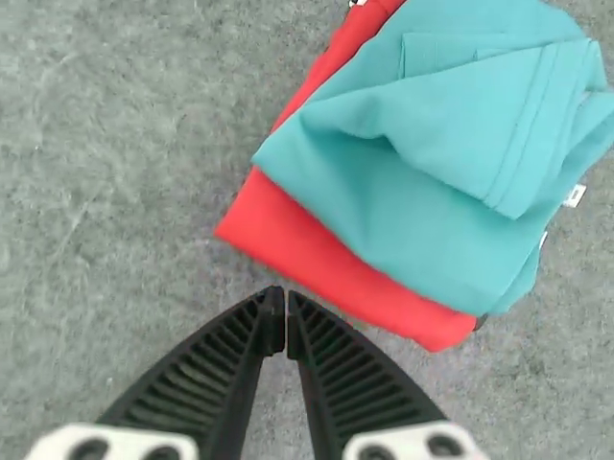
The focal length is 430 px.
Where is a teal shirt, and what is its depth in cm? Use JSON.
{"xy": [437, 153], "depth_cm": 19.8}
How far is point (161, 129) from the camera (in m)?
0.250
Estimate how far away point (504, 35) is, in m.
0.228
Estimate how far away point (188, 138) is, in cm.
25.4
